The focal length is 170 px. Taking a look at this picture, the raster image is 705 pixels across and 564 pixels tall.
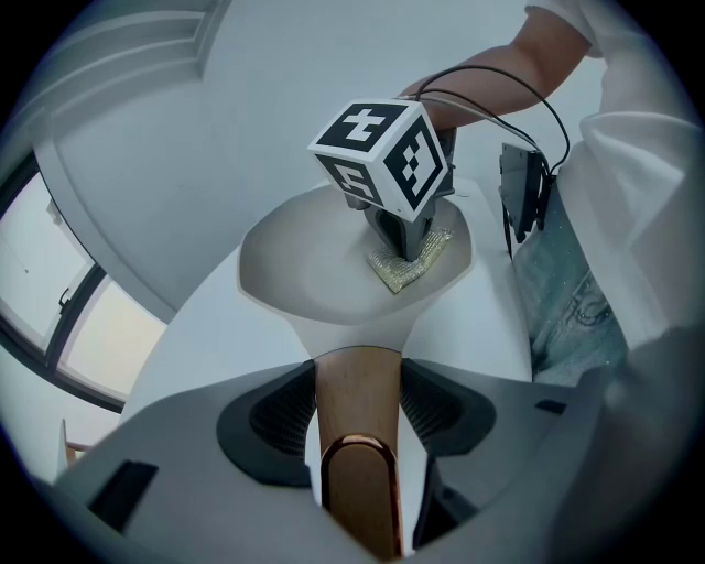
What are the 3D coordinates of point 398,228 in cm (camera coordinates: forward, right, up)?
(23.0, 6.4, 7.4)

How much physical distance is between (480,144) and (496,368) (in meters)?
0.743

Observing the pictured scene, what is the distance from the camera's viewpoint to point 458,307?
208 millimetres

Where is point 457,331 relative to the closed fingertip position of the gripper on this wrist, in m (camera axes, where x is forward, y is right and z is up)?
(0.078, 0.124, -0.012)

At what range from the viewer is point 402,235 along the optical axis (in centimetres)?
21.0

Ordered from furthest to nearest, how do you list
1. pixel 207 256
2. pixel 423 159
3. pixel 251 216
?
pixel 251 216 → pixel 207 256 → pixel 423 159

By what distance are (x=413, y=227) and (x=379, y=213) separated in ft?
0.156

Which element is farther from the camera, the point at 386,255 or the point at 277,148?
the point at 277,148

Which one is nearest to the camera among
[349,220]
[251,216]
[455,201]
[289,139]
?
[349,220]

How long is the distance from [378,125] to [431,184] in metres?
0.064

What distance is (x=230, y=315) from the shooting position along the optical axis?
249 millimetres

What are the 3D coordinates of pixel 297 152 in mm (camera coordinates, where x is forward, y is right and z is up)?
(720, -292, 664)

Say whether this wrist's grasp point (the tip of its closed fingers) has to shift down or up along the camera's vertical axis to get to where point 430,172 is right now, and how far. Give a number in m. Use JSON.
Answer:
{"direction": "up", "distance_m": 0.141}

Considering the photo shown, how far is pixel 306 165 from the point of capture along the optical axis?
2.515 ft

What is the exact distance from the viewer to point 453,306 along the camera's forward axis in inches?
8.27

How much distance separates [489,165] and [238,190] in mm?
1524

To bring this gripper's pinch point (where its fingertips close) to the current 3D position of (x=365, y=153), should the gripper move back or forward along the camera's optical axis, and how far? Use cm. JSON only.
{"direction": "back", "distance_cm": 2.2}

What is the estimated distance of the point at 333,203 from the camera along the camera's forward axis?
30.6 cm

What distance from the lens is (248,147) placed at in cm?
75.0

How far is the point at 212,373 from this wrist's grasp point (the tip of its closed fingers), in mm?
246

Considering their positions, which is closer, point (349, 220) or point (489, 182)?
point (349, 220)

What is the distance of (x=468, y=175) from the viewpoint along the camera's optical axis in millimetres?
537

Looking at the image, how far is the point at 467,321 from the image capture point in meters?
0.194

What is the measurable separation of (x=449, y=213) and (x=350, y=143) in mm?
197

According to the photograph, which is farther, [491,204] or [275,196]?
[275,196]

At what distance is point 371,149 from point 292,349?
0.228 m

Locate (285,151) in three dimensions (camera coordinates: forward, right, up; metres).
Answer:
(0.730, -0.367, 0.692)
